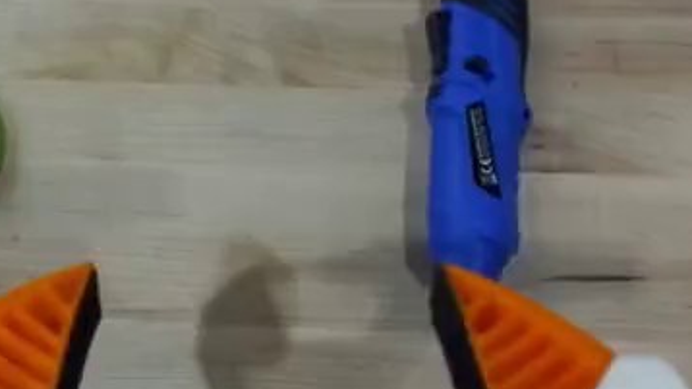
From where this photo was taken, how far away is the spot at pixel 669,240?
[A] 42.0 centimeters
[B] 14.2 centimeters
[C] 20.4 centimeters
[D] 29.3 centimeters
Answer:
A
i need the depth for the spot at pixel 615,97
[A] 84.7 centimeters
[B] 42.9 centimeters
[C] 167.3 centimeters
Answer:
B
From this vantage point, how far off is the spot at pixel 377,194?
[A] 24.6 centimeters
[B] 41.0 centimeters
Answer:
B
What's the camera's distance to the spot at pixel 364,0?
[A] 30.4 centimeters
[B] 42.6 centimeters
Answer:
B
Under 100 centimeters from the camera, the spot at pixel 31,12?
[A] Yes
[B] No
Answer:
A
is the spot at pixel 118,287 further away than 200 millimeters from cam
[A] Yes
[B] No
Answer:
A
